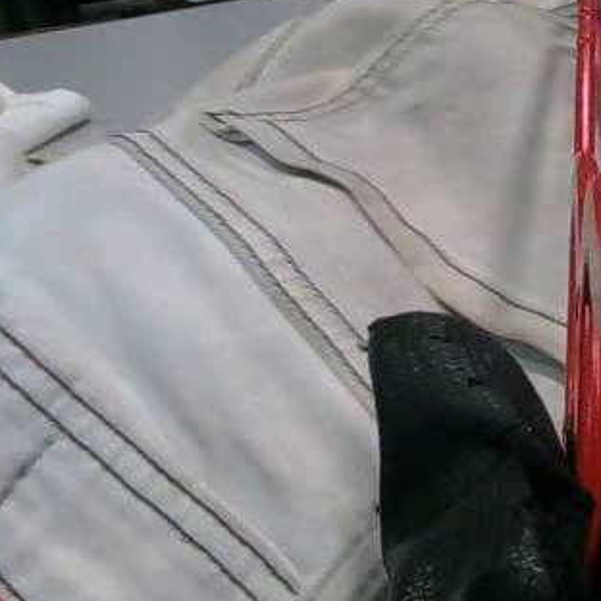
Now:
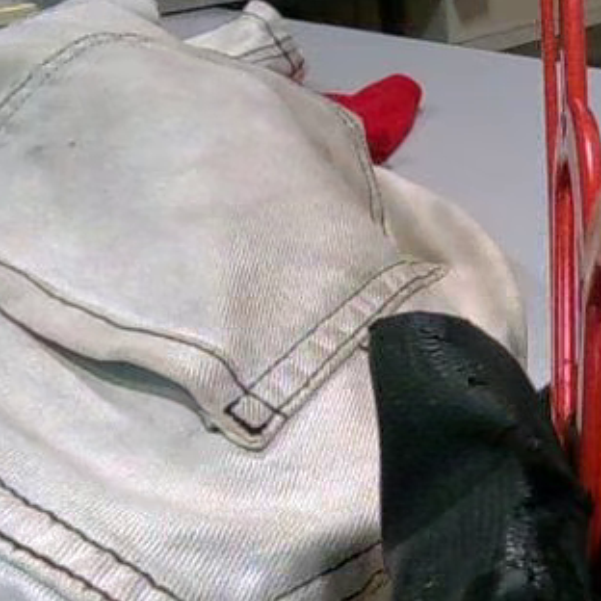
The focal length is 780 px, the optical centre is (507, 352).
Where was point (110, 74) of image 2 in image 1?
[480, 36]
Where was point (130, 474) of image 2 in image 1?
hidden
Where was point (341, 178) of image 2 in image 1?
out of view
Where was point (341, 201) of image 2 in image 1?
out of view
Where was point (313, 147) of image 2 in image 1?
out of view
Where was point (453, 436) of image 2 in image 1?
on the gripper
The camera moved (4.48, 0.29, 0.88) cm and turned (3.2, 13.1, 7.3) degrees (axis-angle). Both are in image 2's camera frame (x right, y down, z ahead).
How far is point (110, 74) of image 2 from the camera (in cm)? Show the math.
In image 1: (480, 36)
Lens distortion: small
Without the rotation = (480, 36) rotated by (-3.2, -13.1, -7.3) degrees = (261, 92)
Parallax in x = 261 - 110 = 151 px
Pixels from centre = 261 - 507 = -246 px
Depth = (focal length * move right - pixels from centre * move ahead) / parallax = (780 * 4.48 - (-246) * 0.88) / 151 = (3494.4 - (-216.48)) / 151 = 3710.88 / 151 = 24.6 cm
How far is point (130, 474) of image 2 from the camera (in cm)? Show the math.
In image 1: hidden, so can't triangulate
Estimated depth: about 14.5 cm
